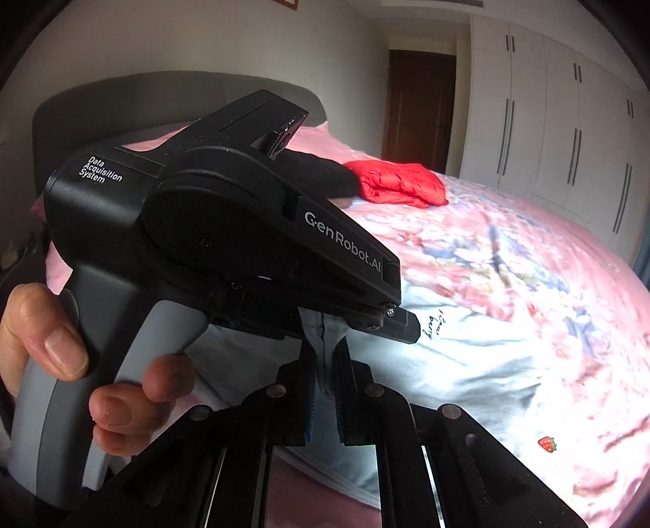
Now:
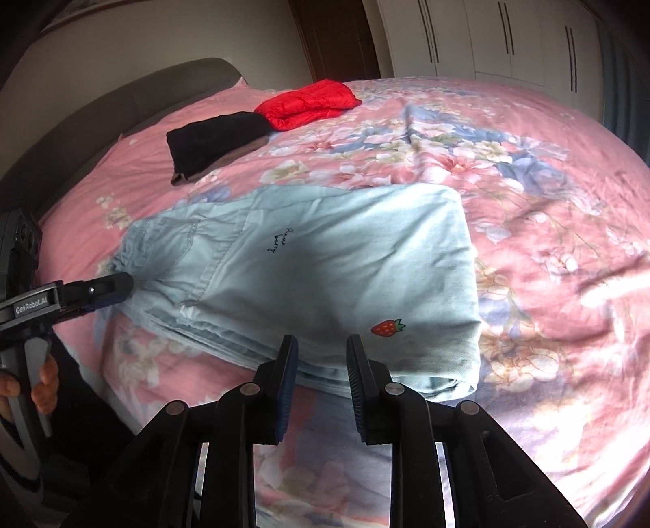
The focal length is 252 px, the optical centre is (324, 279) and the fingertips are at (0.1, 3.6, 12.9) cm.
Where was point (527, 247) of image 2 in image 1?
[581, 412]
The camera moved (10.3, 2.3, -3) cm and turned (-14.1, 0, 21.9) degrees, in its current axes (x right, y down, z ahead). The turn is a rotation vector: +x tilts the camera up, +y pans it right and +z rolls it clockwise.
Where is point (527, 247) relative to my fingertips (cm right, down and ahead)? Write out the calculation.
In image 1: (581, 412)
Lens distortion: too large to triangulate
Depth ≈ 15.8 cm
Right of the camera ≈ 17.0 cm
Down from the camera ≈ -2.7 cm
Offset = (right, down, depth) - fingertips = (17.0, -2.7, 15.8) - (0.1, 3.6, 12.9) = (16.9, -6.3, 2.9) cm
Between the fingers? no
